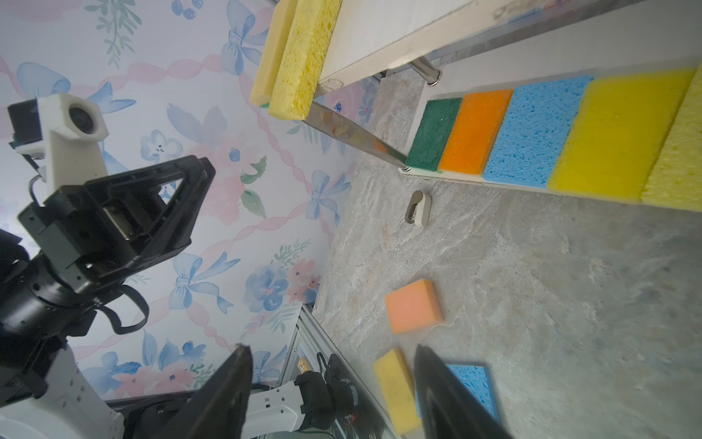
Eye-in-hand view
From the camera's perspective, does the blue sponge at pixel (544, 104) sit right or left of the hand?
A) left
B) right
B) right

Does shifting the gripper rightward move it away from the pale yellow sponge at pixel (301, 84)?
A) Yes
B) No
A) Yes

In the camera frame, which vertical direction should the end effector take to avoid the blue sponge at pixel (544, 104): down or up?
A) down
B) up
A) down

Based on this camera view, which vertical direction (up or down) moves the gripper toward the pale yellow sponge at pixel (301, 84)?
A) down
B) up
B) up

